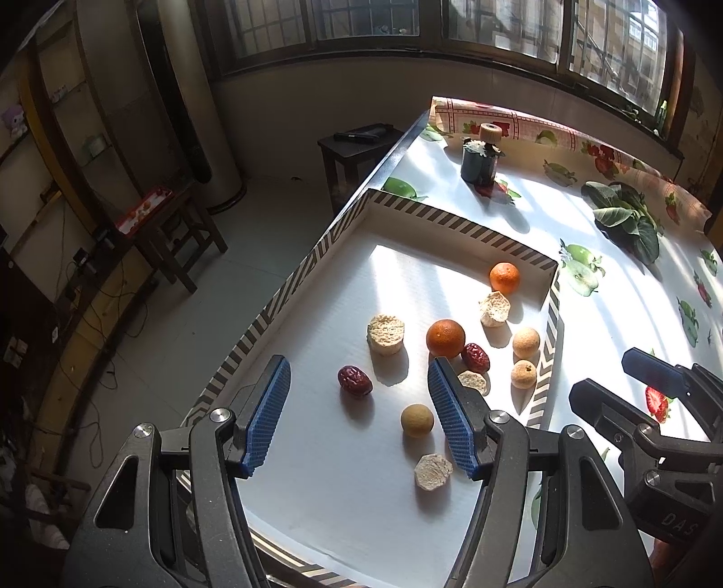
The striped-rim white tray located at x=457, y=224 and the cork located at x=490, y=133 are 17.8 cm apart.
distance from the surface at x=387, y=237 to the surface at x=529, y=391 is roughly 20.8 cm
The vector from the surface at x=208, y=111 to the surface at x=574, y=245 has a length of 183.8 cm.
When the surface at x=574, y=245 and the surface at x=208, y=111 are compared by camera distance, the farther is the surface at x=208, y=111.
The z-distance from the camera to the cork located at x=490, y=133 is 30.9 cm.
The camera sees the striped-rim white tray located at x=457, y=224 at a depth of 26.9 cm.
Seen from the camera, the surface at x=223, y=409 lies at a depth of 7.7 cm.
